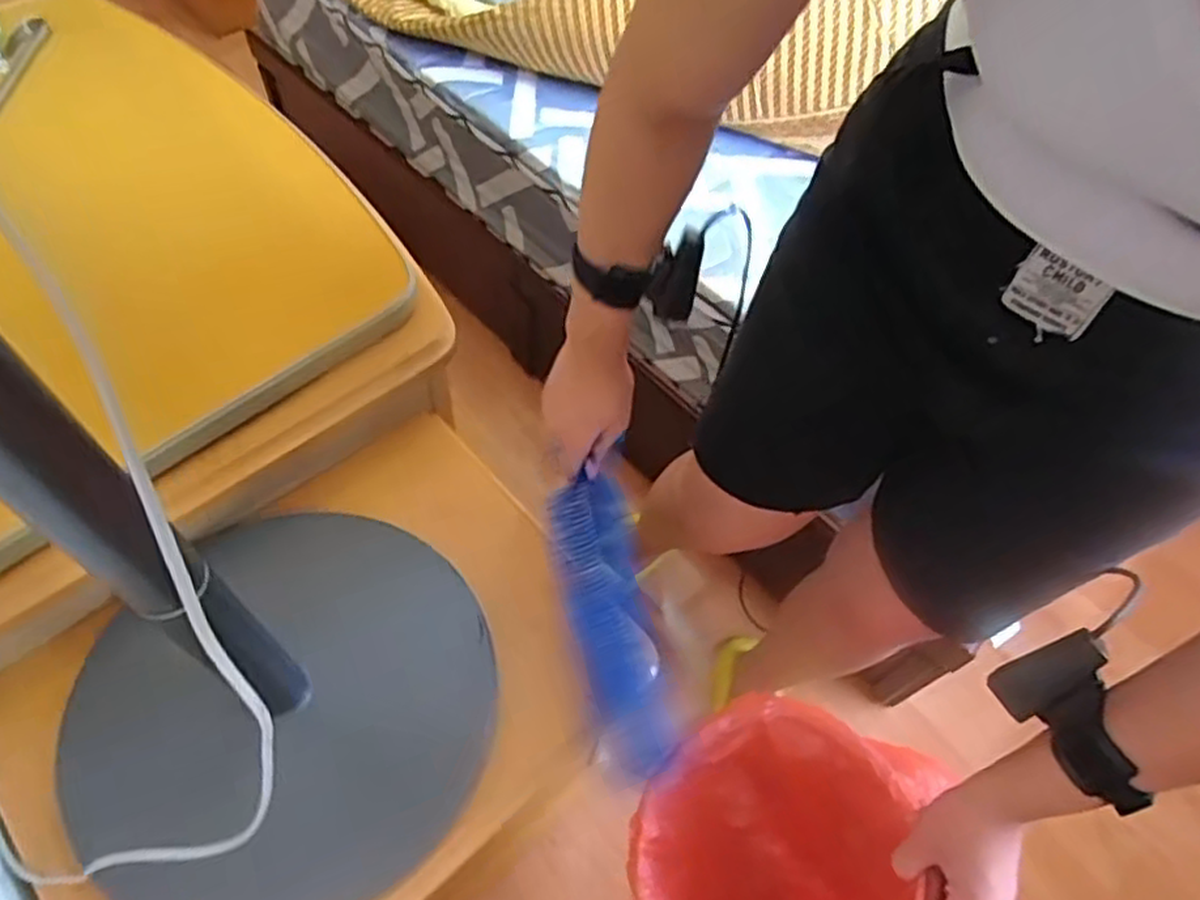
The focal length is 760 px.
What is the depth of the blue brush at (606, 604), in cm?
66.3
